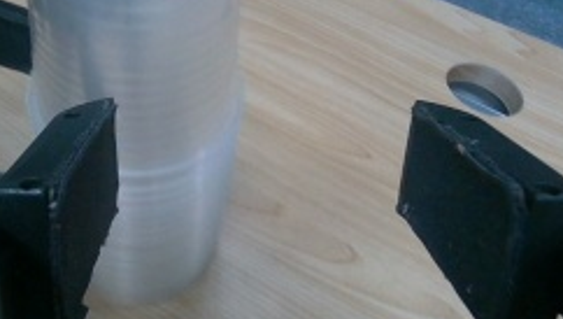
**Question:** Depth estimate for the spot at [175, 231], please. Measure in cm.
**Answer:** Around 17.6 centimeters.

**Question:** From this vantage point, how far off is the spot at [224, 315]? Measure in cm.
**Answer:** Around 22.5 centimeters.

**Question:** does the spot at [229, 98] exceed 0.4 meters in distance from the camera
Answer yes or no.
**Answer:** No.

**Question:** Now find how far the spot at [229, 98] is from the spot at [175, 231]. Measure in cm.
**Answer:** Around 5.4 centimeters.

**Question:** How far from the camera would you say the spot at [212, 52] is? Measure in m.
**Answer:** Around 0.133 meters.

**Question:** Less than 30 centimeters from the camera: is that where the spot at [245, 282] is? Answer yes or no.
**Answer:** Yes.

